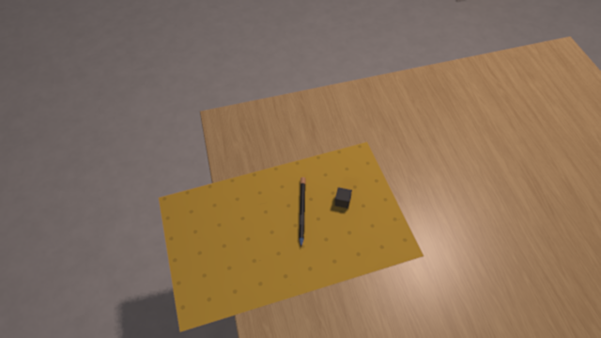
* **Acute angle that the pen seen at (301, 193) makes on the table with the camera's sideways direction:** 89 deg
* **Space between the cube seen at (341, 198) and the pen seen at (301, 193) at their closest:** 5.6 centimetres
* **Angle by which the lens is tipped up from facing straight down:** 35 deg
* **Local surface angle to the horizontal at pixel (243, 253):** 0 deg
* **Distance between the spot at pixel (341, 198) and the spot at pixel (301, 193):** 7.9 centimetres
